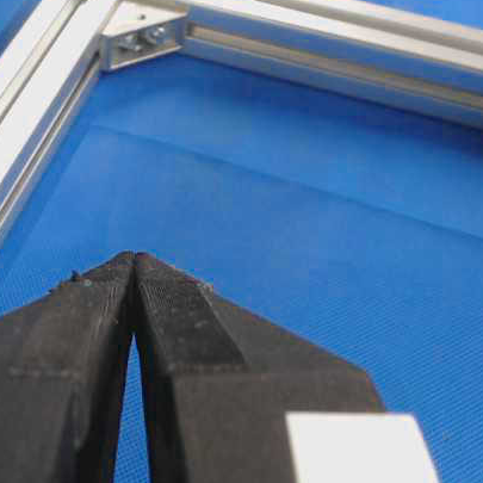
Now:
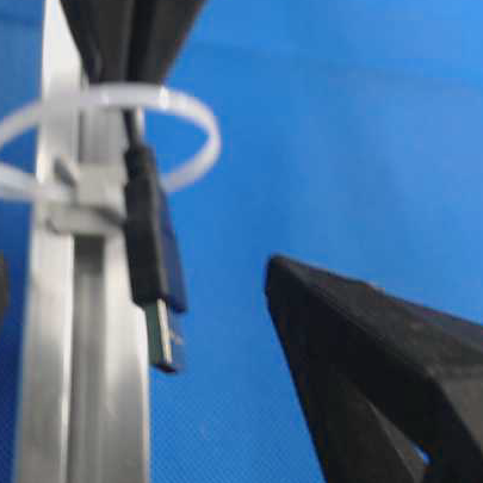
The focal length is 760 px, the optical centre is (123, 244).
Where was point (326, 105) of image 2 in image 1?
out of view
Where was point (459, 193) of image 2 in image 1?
out of view
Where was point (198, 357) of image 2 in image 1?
out of view
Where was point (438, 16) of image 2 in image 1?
out of view
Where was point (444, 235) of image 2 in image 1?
out of view
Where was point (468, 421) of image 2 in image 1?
on the gripper
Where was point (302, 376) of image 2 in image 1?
on the gripper
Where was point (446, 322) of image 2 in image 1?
on the gripper
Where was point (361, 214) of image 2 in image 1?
out of view
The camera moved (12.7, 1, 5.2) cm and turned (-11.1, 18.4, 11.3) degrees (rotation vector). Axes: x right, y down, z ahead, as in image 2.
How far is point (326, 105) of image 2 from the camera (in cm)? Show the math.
In image 1: out of view, so can't triangulate
Estimated depth ≈ 27.0 cm
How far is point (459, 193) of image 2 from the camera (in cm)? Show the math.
In image 1: out of view, so can't triangulate
Estimated depth ≈ 26.1 cm
